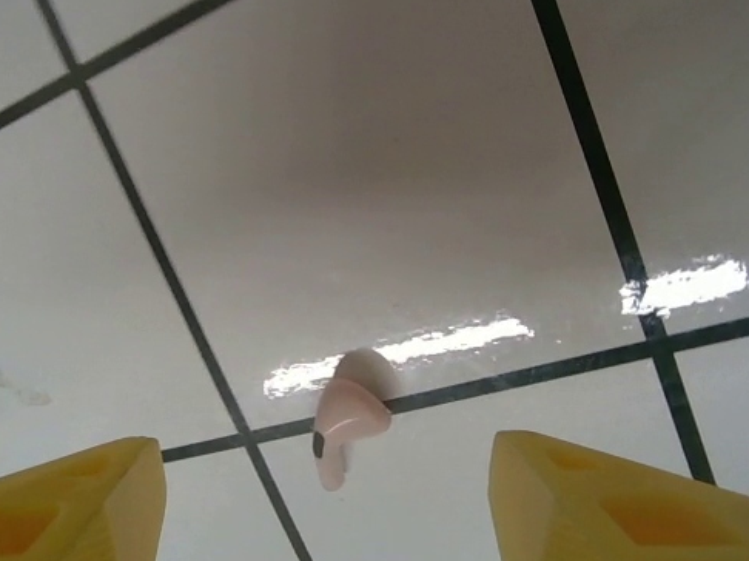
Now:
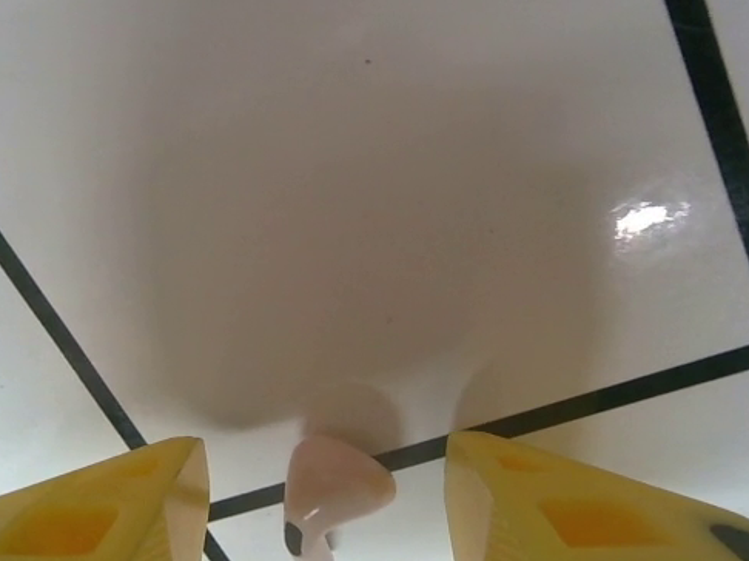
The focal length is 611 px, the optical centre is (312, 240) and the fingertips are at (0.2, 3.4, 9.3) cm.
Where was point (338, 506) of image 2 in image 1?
[352, 426]
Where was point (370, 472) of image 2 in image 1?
[375, 404]
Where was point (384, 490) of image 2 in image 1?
[383, 418]
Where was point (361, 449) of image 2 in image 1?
[371, 392]
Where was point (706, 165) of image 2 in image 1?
[598, 215]
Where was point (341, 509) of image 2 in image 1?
[354, 429]
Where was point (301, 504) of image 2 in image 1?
[326, 421]
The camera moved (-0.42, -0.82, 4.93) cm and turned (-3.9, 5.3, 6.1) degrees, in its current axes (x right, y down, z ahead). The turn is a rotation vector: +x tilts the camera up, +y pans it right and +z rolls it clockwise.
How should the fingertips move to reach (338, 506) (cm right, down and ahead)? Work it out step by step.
In image 1: (352, 426)
Lens distortion: small
Without the rotation = (352, 426) rotated by (3.9, -5.3, -6.1) degrees = (312, 379)
Disparity in y = 379 - 506 = -127 px
Pixels from centre = 379 - 240 = 139 px
Depth = (focal length * move down - pixels from centre * move ahead) / disparity = (611 * (-0.82) - 139 * 4.93) / (-127) = (-501.02 - 685.27) / (-127) = -1186.29 / (-127) = 9.3 cm
Right of the camera = (x - centre x) * depth / focal length = (338 - 312) * 9.3 / 611 = 0.4 cm
Down from the camera = (y - centre y) * depth / focal length = (506 - 240) * 9.3 / 611 = 4.0 cm
From the fingertips = (right, down, depth) - fingertips = (0.4, 4.0, 9.3) - (0.2, 3.4, 9.3) = (0.2, 0.6, 0.0) cm
Between the fingers? yes
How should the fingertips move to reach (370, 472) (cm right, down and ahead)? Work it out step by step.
In image 1: (375, 404)
Lens distortion: small
Without the rotation = (375, 404) rotated by (3.9, -5.3, -6.1) degrees = (332, 355)
Disparity in y = 355 - 472 = -117 px
Pixels from centre = 355 - 240 = 115 px
Depth = (focal length * move down - pixels from centre * move ahead) / disparity = (611 * (-0.82) - 115 * 4.93) / (-117) = (-501.02 - 566.95) / (-117) = -1067.97 / (-117) = 9.1 cm
Right of the camera = (x - centre x) * depth / focal length = (370 - 312) * 9.1 / 611 = 0.9 cm
Down from the camera = (y - centre y) * depth / focal length = (472 - 240) * 9.1 / 611 = 3.5 cm
From the fingertips = (right, down, depth) - fingertips = (0.9, 3.5, 9.1) - (0.2, 3.4, 9.3) = (0.7, 0.1, -0.2) cm
Between the fingers? yes
